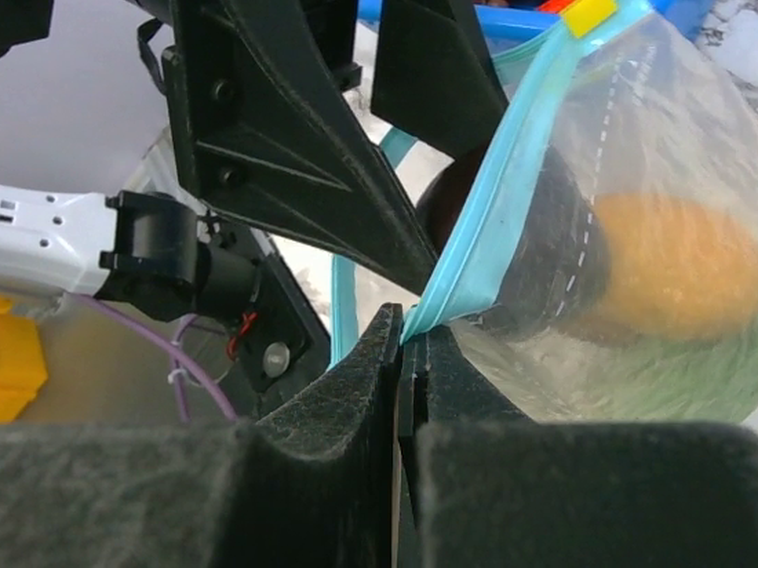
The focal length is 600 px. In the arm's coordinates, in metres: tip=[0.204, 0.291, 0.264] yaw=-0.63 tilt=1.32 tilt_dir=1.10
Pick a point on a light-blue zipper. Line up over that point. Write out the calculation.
Light-blue zipper: at (513, 182)
Spot straight below the gripper: (650, 414)
Error right in the picture ≈ 0.034 m, after correcting for the viewing angle (in raw pixels, the point is left of the landing spot)
Error up in the picture ≈ 0.023 m
Picture right, in the arm's axes = (cos(yaw), sin(yaw)) = (cos(-0.63), sin(-0.63)) = (0.808, -0.589)
Picture up, in the arm's axes = (-sin(yaw), cos(yaw)) = (0.589, 0.808)
Move = error right × picture right + error up × picture up = 0.034 × (0.808, -0.589) + 0.023 × (0.589, 0.808) = (0.041, -0.001) m
Goal = tip + move = (0.204, 0.291) + (0.041, -0.001) = (0.245, 0.290) m
Distance to move = √(0.041² + (-0.001)²) = 0.041 m
Lined up to begin with (within 0.02 m)? 0.041 ≥ 0.02, so no
